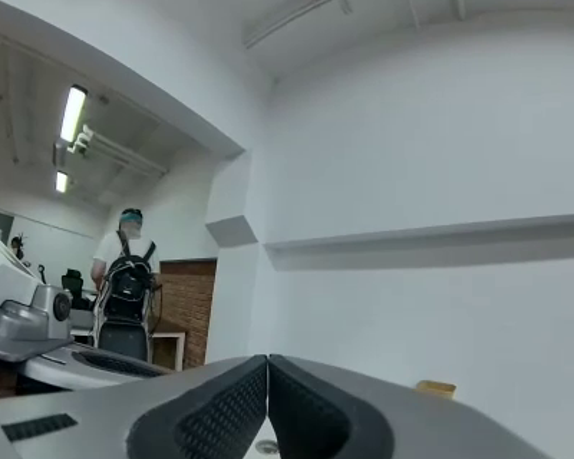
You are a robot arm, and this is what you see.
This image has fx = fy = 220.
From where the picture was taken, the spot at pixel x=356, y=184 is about 45.9 inches away.
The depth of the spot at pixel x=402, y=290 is 39.6 inches.
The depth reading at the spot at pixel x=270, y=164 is 63.8 inches.
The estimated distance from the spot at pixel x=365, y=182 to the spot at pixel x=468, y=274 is 27.0 inches.
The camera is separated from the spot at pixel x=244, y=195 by 54.4 inches.
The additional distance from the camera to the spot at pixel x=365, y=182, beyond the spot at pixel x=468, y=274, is 11.4 inches.
